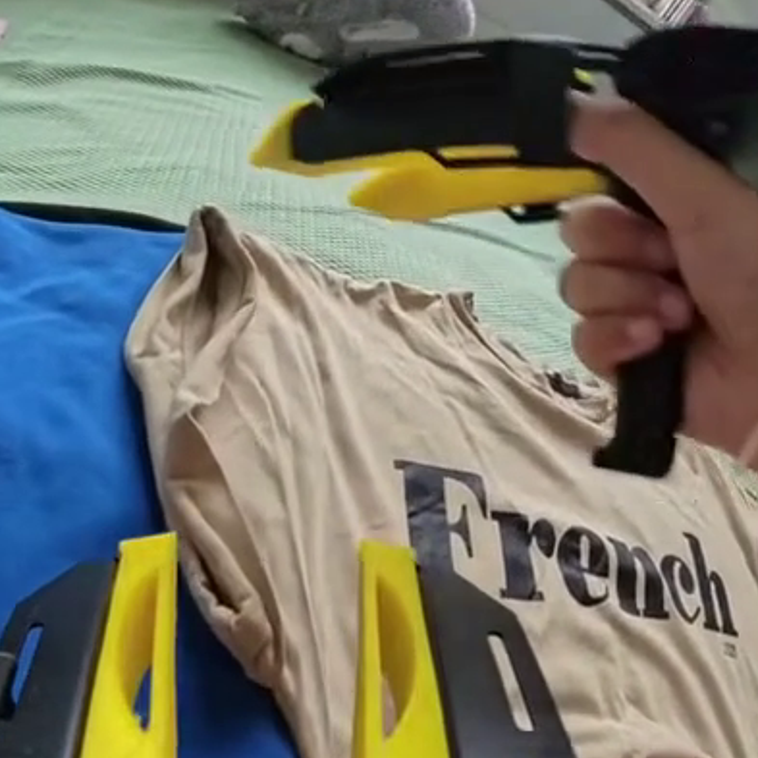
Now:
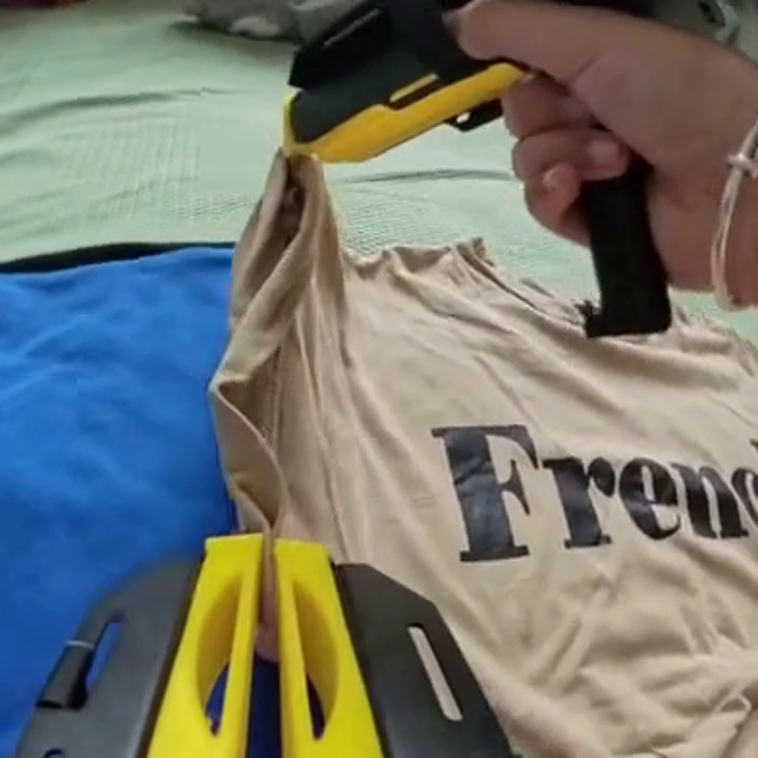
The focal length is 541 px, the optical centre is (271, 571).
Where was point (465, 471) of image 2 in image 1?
[419, 506]
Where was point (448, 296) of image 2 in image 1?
[431, 339]
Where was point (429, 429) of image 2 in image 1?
[392, 459]
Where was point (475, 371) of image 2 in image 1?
[444, 414]
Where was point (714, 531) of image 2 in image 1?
[638, 608]
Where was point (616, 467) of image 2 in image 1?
[557, 531]
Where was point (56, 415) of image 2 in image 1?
[41, 361]
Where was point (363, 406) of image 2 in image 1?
[338, 422]
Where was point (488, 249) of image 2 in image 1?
[476, 306]
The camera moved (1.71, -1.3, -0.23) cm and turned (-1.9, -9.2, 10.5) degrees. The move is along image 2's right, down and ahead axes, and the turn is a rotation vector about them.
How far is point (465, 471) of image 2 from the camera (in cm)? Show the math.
In image 1: (419, 506)
Lens distortion: too large to triangulate
Depth ≈ 32.4 cm
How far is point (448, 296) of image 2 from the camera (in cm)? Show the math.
In image 1: (431, 339)
Lens distortion: too large to triangulate
Depth ≈ 37.8 cm
